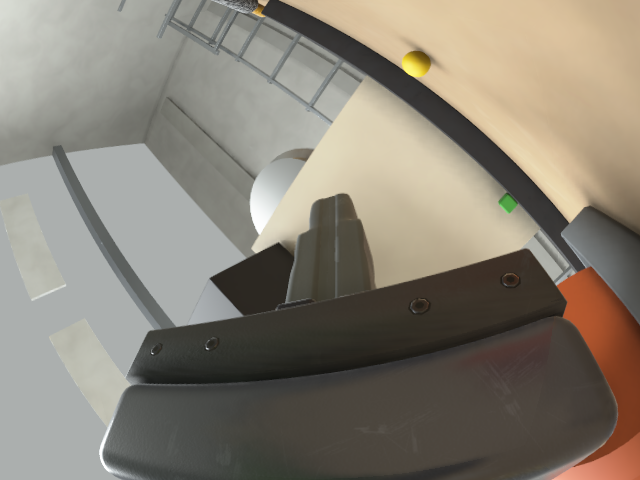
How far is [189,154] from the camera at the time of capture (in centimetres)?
358.3

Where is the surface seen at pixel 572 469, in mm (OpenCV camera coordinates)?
(84, 77, 55)

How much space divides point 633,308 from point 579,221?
0.299 ft

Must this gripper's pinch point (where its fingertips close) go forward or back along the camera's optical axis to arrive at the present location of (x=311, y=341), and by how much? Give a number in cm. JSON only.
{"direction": "back", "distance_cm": 9.4}

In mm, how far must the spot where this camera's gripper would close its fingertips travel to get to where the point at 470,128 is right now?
281

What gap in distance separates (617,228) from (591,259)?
2.2cm

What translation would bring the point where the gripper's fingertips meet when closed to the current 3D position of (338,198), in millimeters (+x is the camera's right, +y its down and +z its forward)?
(1, -6, -12)

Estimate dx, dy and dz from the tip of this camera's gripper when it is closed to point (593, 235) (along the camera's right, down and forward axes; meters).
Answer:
(0.141, 0.011, -0.037)

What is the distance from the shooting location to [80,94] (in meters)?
2.493

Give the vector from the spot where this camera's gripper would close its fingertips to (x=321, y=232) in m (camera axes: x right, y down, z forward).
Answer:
(-0.007, 0.011, -0.032)

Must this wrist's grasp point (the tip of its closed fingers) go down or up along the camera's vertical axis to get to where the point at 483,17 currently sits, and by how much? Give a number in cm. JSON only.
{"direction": "up", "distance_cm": 5.3}

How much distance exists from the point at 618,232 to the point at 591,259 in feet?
0.068

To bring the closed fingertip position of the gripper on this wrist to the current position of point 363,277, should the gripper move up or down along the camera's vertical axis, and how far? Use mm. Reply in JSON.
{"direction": "down", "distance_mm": 25}

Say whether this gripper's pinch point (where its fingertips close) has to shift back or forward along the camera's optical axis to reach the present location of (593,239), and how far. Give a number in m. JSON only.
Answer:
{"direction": "back", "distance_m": 0.039}

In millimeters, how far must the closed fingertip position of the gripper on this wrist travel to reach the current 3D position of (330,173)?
334

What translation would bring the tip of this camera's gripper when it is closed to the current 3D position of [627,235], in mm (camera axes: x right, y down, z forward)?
(137, 12, -65)

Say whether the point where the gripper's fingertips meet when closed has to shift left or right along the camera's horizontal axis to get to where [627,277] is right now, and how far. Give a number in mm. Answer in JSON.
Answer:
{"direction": "right", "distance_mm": 120}

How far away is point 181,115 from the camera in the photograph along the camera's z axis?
3413 millimetres

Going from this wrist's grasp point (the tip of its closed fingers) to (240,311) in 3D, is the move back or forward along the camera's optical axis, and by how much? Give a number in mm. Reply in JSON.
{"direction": "forward", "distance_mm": 240}

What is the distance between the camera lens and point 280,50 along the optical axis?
2.660 metres
